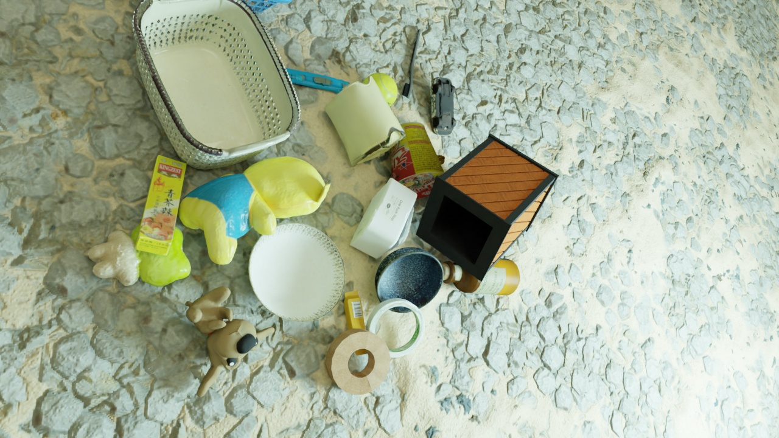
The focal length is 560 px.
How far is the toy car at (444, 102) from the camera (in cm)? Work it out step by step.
Opposite edges: (443, 77), (443, 135)
Physical size ≈ 11.2 cm
Apparent size = 135 - 77 = 58 px
Distance from the camera = focal length * physical size / apparent size = 560 * 11.2 / 58 = 108.1 cm
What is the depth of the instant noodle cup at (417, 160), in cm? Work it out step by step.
Opposite edges: (418, 123), (418, 198)
Physical size ≈ 13.2 cm
Apparent size = 198 - 123 = 75 px
Distance from the camera = focal length * physical size / apparent size = 560 * 13.2 / 75 = 98.6 cm
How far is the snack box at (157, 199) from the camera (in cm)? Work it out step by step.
Opposite edges: (173, 159), (151, 253)
Physical size ≈ 12.8 cm
Apparent size = sqrt((173 - 151)^2 + (253 - 159)^2) = 97 px
Distance from the camera = focal length * physical size / apparent size = 560 * 12.8 / 97 = 73.9 cm
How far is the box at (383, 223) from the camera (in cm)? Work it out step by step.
Opposite edges: (404, 185), (368, 255)
Physical size ≈ 12.7 cm
Apparent size = sqrt((404 - 368)^2 + (255 - 185)^2) = 79 px
Distance from the camera = focal length * physical size / apparent size = 560 * 12.7 / 79 = 90.0 cm
